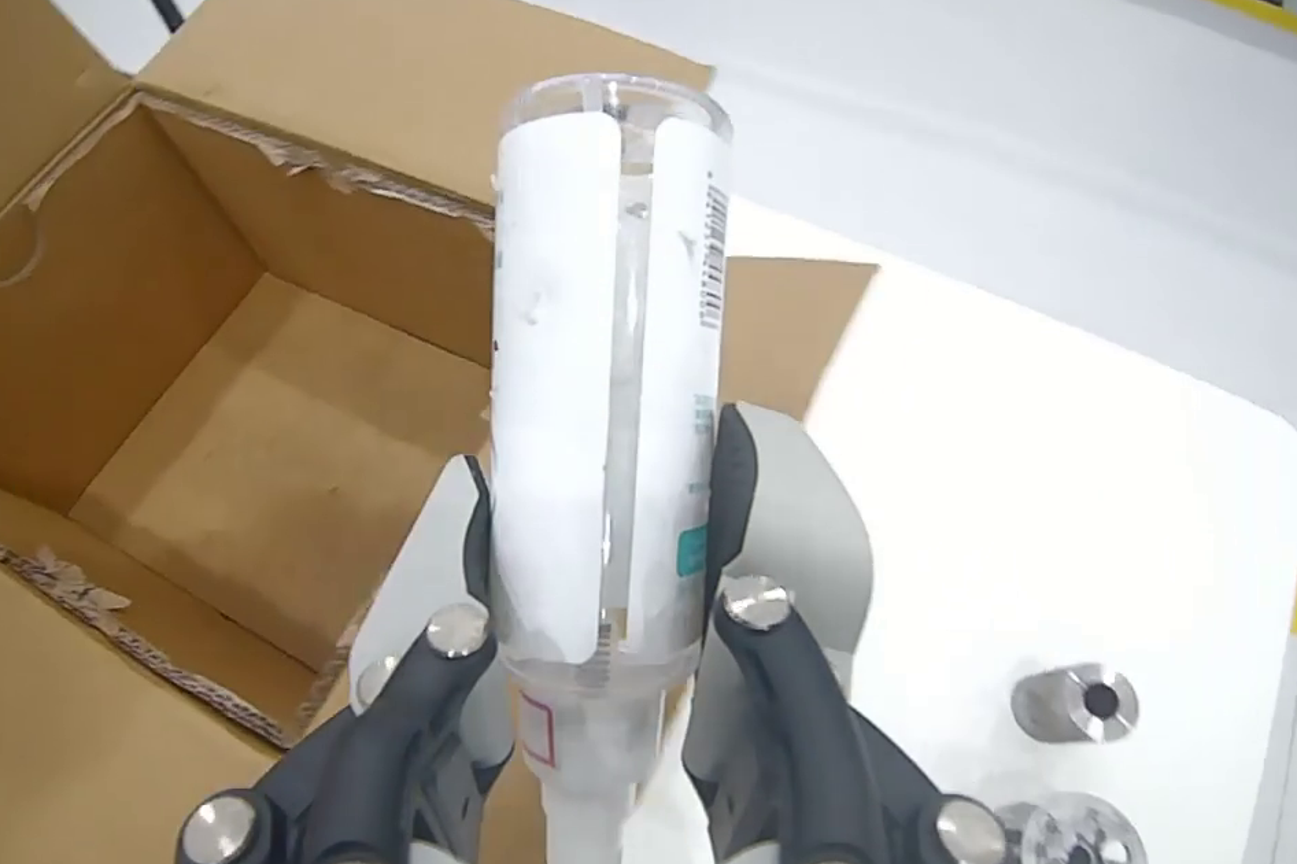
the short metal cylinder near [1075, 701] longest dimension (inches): 2.4
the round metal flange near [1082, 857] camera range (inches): 11.2
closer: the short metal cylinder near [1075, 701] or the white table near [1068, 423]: short metal cylinder
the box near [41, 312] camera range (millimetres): 371
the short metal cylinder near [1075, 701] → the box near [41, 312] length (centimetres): 59.0
